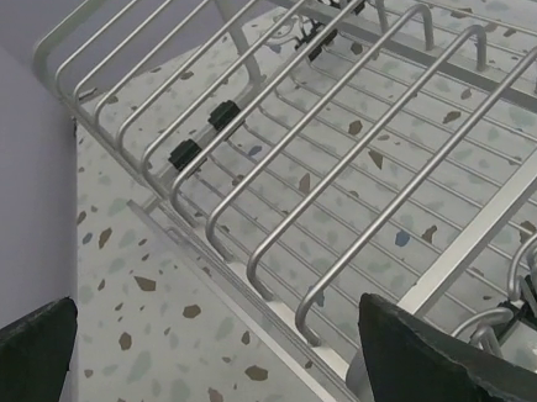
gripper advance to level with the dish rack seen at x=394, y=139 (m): 0.293
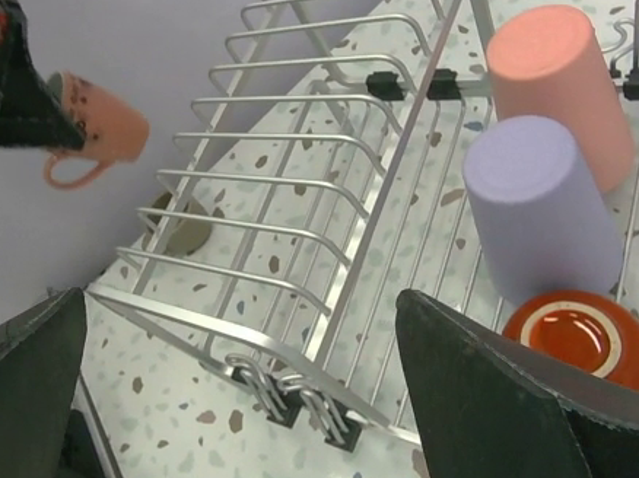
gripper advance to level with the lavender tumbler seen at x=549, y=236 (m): 0.126
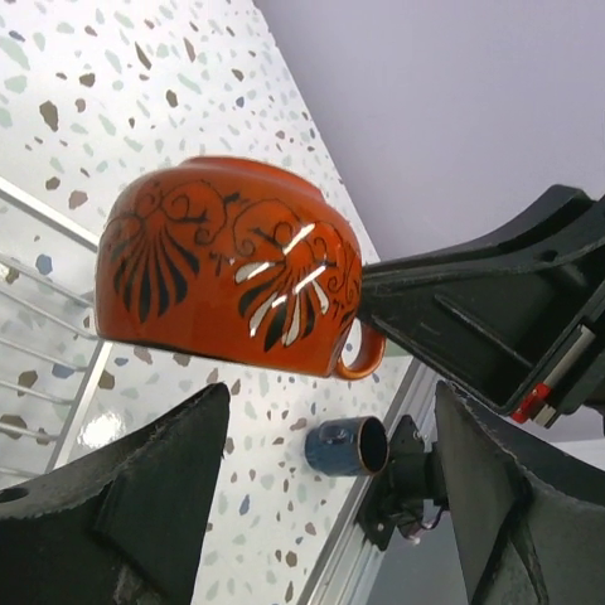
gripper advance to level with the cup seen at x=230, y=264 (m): 0.010
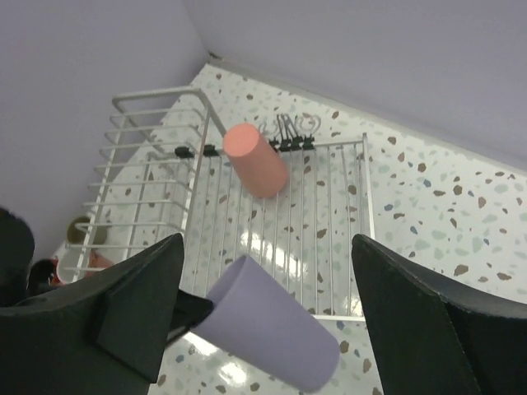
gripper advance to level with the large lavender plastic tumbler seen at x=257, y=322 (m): 0.015
